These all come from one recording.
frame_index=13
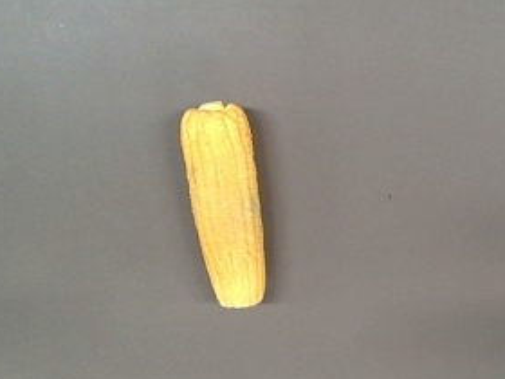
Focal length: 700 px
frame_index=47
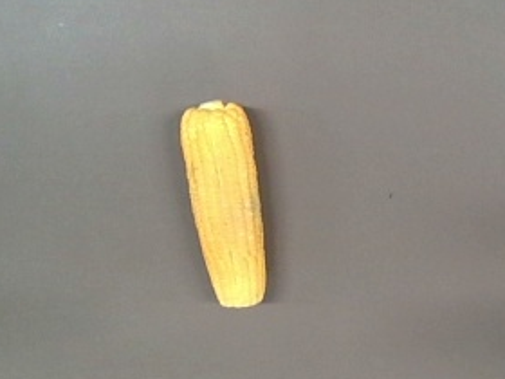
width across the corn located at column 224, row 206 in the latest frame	5.1 cm
